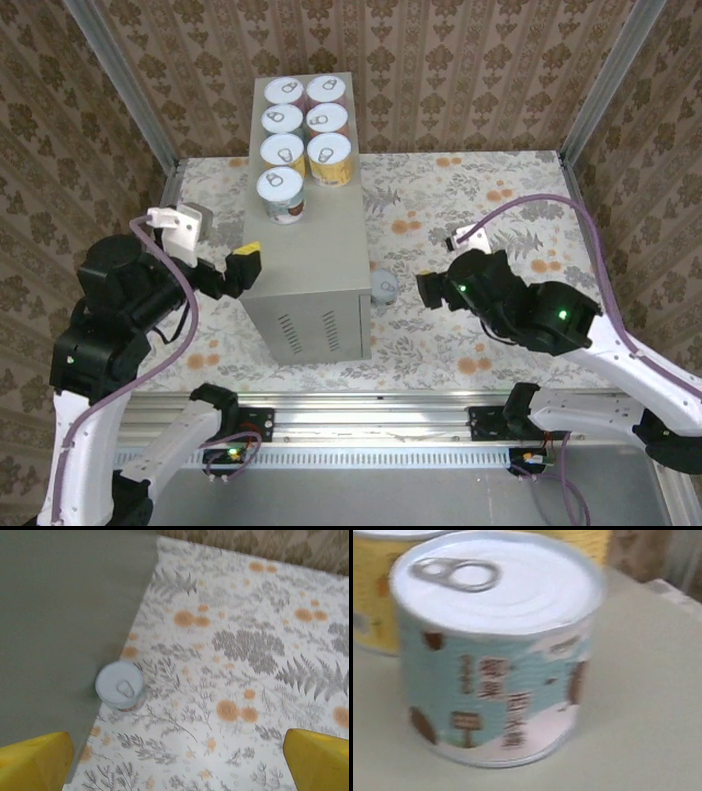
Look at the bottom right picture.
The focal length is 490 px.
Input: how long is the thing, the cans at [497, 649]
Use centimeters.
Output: About 9.6 centimeters.
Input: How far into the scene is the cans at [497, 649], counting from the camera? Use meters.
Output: About 0.151 meters.
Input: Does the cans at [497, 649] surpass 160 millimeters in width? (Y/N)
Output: N.
